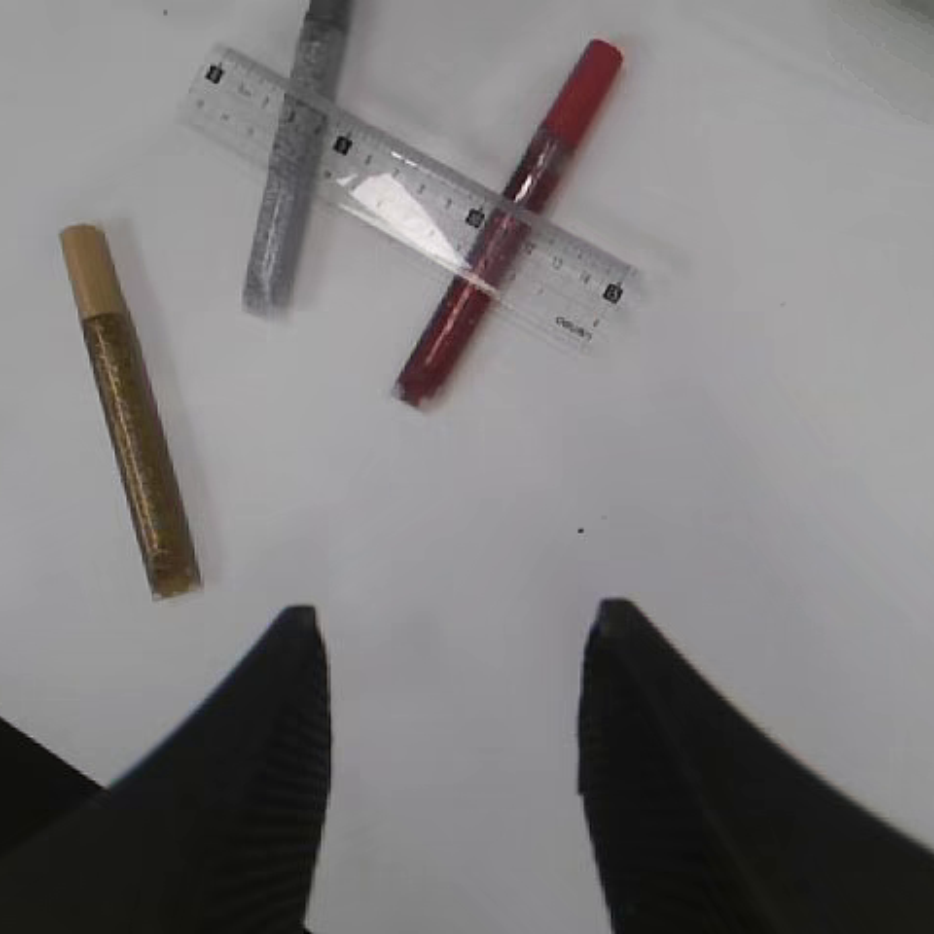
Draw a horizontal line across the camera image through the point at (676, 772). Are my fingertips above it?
yes

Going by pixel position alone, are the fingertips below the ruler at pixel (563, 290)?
yes

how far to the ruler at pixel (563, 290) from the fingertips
approximately 19.4 cm

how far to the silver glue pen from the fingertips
approximately 25.0 cm

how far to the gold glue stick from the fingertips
approximately 22.9 cm

